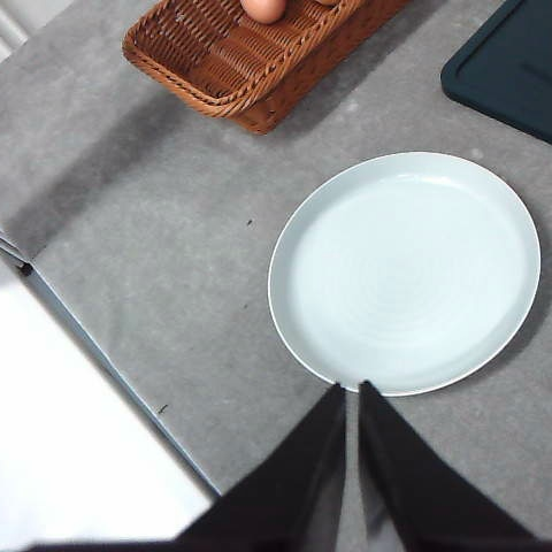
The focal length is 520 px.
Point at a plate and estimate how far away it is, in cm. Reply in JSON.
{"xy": [405, 265], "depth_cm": 36.3}
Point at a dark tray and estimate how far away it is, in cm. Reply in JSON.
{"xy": [518, 71], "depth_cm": 41.5}
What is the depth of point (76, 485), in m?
0.36
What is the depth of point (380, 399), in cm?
11.1
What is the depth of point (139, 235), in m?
0.46
